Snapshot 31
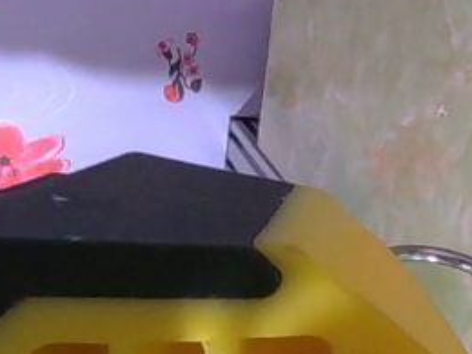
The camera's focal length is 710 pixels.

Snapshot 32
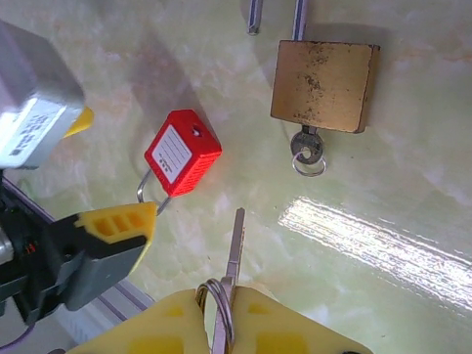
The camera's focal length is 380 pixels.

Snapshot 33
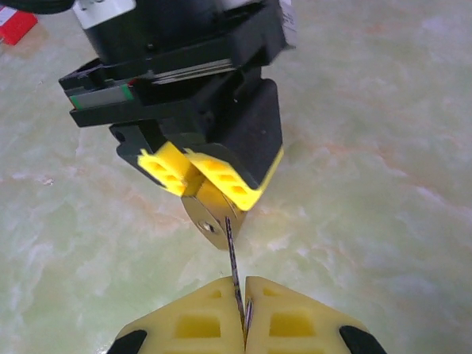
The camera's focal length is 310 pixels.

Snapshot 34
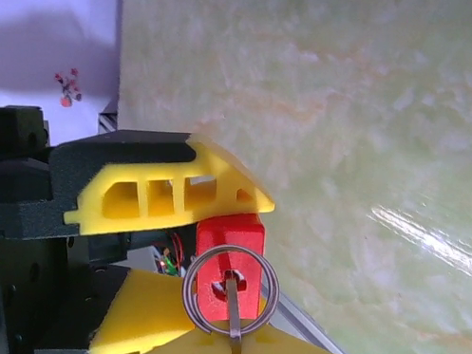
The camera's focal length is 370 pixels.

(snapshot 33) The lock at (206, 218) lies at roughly 159mm from the camera.
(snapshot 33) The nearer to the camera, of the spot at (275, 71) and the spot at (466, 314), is the spot at (466, 314).
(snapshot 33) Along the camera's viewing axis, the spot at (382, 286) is 163mm out.
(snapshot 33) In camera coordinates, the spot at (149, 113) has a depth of 119mm.
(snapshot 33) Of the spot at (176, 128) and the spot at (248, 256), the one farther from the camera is the spot at (248, 256).
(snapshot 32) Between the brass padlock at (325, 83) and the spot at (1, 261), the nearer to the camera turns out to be the spot at (1, 261).
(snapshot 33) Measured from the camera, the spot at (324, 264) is 175mm away.
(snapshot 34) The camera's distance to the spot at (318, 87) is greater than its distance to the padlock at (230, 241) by 161mm.
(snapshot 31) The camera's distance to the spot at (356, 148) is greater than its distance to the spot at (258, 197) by 332mm.
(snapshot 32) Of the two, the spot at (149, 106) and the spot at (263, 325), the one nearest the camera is the spot at (263, 325).
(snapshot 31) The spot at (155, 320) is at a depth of 73mm.
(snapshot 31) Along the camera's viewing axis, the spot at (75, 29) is 675mm out.
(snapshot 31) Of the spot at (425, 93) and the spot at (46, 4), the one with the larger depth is the spot at (46, 4).
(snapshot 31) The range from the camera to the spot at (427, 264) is 339mm.
